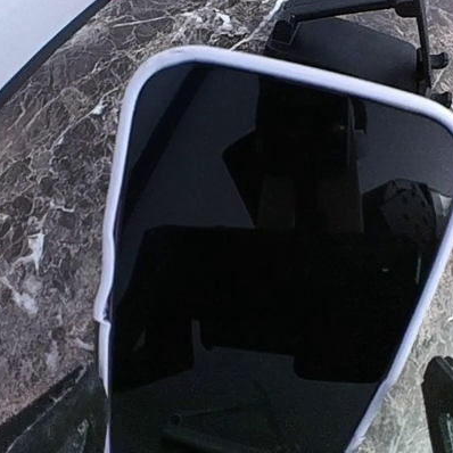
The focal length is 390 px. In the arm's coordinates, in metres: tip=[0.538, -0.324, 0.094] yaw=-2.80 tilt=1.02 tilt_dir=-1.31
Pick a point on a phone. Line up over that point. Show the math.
Phone: at (281, 228)
Spot straight below the gripper: (267, 388)
Gap right in the image: about -0.001 m
Gap up in the image: about 0.029 m
Image right, in the arm's axes = (cos(yaw), sin(yaw)) = (cos(-2.80), sin(-2.80)) = (-0.942, -0.335)
Image up, in the arm's axes = (-sin(yaw), cos(yaw)) = (0.335, -0.942)
Move = gap right * image right + gap up * image up = -0.001 * (-0.942, -0.335) + 0.029 * (0.335, -0.942) = (0.011, -0.027) m
New position = tip + move = (0.538, -0.324) + (0.011, -0.027) = (0.549, -0.351) m
Distance to move = sqrt(0.011^2 + (-0.027)^2) = 0.029 m
Lined up before the move (within 0.02 m)? 0.029 >= 0.02, so no
